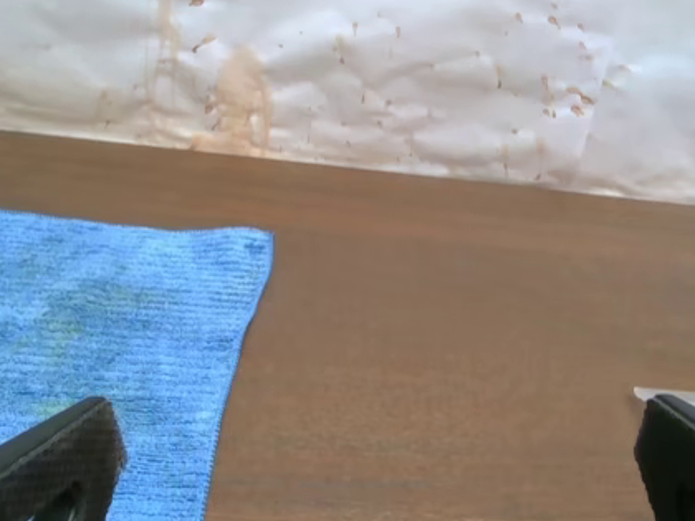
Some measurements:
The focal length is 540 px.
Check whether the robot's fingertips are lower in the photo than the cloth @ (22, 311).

yes

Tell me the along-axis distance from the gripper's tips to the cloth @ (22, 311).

20.1 centimeters

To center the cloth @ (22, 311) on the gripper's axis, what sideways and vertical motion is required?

left 23.7 centimeters, then down 12.7 centimeters

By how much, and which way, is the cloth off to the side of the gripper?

left 23.7 centimeters

